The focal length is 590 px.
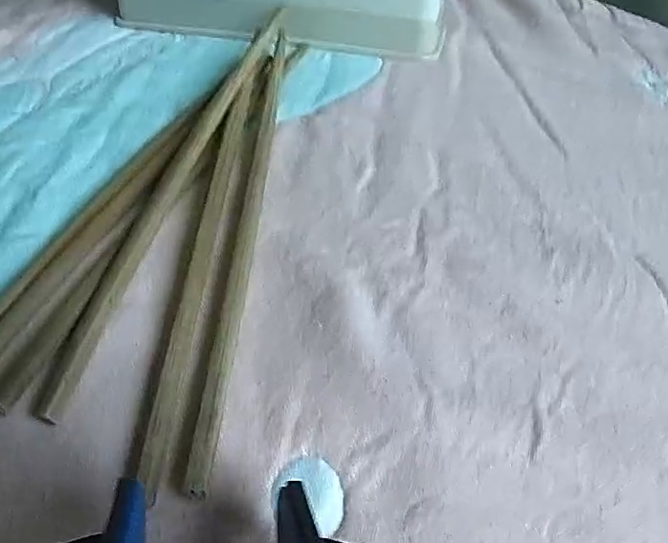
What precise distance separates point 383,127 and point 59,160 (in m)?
0.135

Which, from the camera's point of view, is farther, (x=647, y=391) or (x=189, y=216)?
(x=189, y=216)

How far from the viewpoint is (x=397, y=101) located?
264 mm

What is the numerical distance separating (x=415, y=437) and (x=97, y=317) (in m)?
0.096

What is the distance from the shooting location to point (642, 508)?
13.7 centimetres

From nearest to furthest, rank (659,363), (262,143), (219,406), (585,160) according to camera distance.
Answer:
(219,406) < (659,363) < (262,143) < (585,160)

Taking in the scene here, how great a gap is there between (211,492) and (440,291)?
0.093m

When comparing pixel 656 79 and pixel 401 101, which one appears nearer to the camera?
pixel 401 101

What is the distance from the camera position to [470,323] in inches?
6.91

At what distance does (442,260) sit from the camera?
0.192 metres

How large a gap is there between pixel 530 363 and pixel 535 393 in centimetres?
1.0

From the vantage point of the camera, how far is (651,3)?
20.83 inches

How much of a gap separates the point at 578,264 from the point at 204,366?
5.24 inches

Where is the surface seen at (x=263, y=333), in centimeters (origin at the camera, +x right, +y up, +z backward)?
(-2.0, -1.8, -16.8)

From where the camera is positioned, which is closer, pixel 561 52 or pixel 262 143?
pixel 262 143

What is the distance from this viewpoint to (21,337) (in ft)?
0.529

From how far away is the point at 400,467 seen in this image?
14.2 centimetres

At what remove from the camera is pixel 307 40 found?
0.300 m

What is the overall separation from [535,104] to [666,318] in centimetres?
13.3

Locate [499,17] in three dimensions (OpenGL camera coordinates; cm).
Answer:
(11.6, 16.8, -35.7)

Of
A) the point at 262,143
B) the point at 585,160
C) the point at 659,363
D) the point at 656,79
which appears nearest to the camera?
the point at 659,363

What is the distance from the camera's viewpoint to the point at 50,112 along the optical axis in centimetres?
25.0

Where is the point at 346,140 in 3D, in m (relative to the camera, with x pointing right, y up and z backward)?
(0.007, 0.053, -0.238)
